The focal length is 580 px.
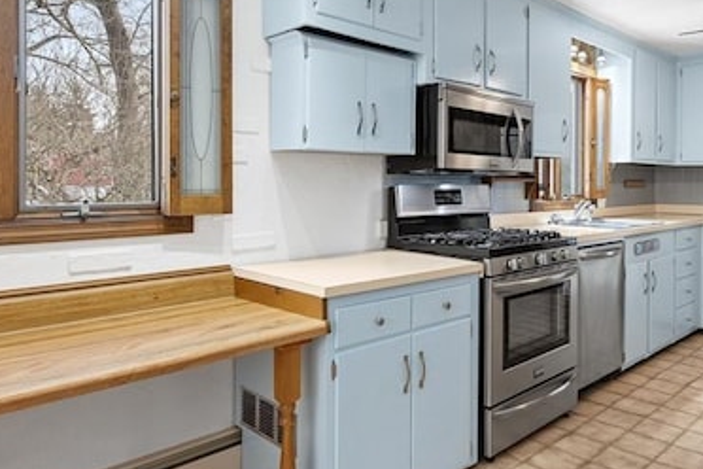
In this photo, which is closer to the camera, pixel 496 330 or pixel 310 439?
pixel 310 439

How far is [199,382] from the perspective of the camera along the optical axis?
2.59 metres

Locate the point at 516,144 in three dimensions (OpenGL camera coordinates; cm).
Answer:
(95, 52, -321)

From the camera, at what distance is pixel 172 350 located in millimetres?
1826

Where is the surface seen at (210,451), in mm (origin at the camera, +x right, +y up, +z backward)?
(-559, -886, -2601)

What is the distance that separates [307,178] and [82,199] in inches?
36.0

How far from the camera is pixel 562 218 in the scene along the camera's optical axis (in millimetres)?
4283

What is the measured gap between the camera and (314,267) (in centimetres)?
249

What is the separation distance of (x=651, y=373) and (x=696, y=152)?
2198mm

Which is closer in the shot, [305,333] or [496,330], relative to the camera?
[305,333]

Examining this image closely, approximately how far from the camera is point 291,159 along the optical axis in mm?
2731

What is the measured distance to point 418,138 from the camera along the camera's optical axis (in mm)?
2873

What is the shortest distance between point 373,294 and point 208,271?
2.44ft

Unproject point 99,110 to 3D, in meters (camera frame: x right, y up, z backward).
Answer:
(-0.95, 0.48, -2.39)

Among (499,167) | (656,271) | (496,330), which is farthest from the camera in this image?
(656,271)

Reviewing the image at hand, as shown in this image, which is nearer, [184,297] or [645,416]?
[184,297]

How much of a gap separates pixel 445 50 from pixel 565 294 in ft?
4.69

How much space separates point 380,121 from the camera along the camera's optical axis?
2667 mm

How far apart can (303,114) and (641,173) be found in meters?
4.00

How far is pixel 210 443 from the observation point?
2609mm

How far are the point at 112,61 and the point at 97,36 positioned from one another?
0.33 ft

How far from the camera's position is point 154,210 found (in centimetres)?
246

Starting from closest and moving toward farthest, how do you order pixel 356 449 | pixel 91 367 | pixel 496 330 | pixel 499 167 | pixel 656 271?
pixel 91 367 < pixel 356 449 < pixel 496 330 < pixel 499 167 < pixel 656 271
